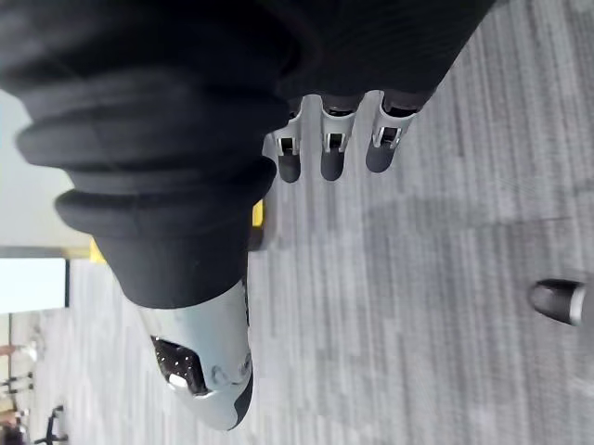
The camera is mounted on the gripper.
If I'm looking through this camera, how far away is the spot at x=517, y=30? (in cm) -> 50.7
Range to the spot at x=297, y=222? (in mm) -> 844
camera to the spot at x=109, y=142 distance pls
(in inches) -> 1.6
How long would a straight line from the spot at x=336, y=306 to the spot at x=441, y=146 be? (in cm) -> 44.8
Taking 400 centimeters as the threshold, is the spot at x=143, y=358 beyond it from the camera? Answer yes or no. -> No
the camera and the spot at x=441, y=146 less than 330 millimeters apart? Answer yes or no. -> No
